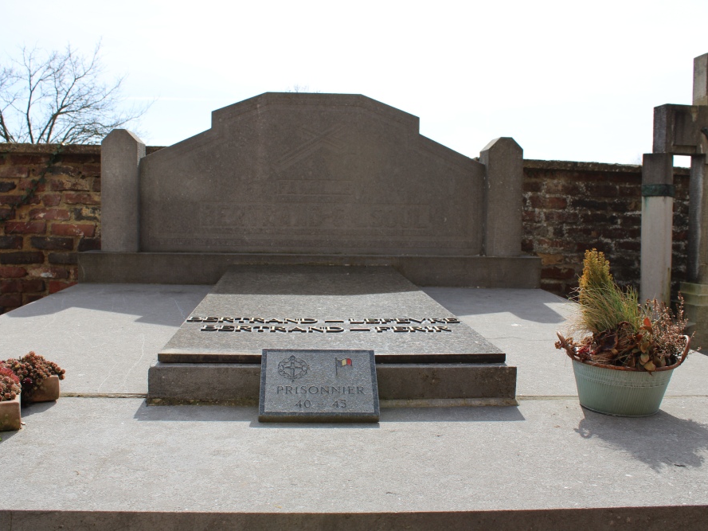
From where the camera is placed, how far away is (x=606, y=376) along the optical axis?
2.79 m

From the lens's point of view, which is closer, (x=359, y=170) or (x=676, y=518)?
(x=676, y=518)

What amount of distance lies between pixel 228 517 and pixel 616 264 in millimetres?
6877

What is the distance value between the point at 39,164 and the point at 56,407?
16.0ft

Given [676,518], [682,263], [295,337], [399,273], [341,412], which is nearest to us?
[676,518]

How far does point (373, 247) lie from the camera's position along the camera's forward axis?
21.0 feet

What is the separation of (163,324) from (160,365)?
1.44m

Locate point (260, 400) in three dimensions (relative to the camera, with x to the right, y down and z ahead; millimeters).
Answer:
(-390, 563, 2755)

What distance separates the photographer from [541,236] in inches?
301

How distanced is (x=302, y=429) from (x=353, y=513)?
28.3 inches

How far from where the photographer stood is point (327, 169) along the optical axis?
6350 mm

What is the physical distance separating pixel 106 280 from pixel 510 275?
381 cm

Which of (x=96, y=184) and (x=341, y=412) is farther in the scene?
(x=96, y=184)

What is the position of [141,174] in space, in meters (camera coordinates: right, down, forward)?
(-2.04, -0.87, 6.29)

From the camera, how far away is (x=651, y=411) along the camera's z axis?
283cm

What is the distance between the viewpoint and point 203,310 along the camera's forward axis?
389 cm

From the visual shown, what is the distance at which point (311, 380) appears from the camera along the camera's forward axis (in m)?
2.88

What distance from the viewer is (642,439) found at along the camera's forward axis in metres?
2.56

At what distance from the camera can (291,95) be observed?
6.29 metres

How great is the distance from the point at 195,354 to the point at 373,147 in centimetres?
385

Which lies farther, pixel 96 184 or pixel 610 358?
pixel 96 184

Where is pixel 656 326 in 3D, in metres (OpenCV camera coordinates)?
(1.30, 0.26, 2.84)

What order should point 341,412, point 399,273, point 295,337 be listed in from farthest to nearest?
point 399,273 → point 295,337 → point 341,412
